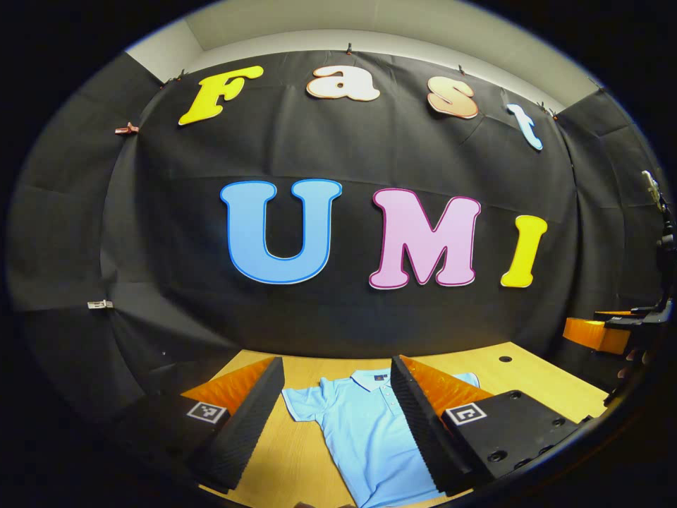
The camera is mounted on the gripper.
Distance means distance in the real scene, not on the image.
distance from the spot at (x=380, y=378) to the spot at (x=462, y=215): 62.6 centimeters
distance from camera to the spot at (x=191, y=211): 57.8 centimeters
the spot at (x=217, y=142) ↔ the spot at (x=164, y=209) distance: 29.7 centimeters
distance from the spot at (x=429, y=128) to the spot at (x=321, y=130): 34.1 centimeters
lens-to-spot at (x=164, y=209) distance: 57.1 centimeters
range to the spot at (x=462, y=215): 60.8 centimeters
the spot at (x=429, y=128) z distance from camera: 58.4 centimeters
